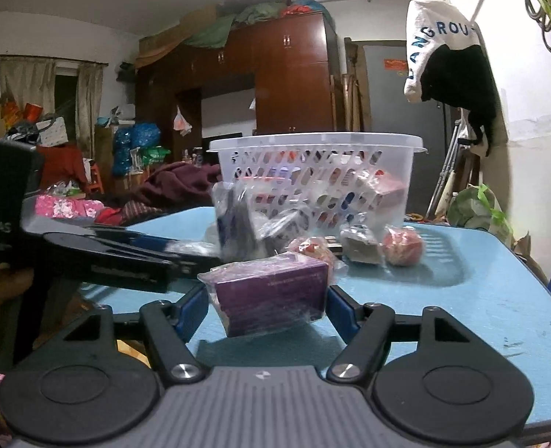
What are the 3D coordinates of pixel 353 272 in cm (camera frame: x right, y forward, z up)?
(7.1, 23.9, -4.4)

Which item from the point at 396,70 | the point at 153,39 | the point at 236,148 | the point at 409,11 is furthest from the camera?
the point at 153,39

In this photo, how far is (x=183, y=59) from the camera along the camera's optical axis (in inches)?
107.65

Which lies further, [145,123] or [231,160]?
[145,123]

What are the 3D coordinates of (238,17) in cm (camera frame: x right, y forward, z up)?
(-38.2, 233.9, 223.9)

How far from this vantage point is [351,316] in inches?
3.85

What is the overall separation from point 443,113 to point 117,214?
279.9 cm

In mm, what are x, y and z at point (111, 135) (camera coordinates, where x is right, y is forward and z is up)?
(-2139, 2993, 1165)

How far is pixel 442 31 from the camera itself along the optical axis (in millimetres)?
896

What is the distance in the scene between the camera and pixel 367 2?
7.396 ft

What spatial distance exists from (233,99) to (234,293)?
3.46 meters

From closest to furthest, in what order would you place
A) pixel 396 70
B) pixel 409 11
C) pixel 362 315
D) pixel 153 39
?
pixel 362 315
pixel 409 11
pixel 396 70
pixel 153 39

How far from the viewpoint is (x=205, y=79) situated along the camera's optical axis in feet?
8.85

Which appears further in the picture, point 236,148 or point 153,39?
point 153,39

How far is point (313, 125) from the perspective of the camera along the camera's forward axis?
2.38 metres

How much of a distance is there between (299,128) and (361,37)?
1.39 meters

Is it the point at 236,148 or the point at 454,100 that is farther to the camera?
the point at 454,100

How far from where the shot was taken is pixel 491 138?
0.99m

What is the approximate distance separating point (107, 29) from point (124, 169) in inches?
93.99

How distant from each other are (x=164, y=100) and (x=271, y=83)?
147.6cm

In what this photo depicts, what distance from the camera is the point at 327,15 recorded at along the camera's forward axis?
7.261 feet

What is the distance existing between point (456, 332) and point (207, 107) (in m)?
3.76

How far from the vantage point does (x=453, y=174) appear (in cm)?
149.3
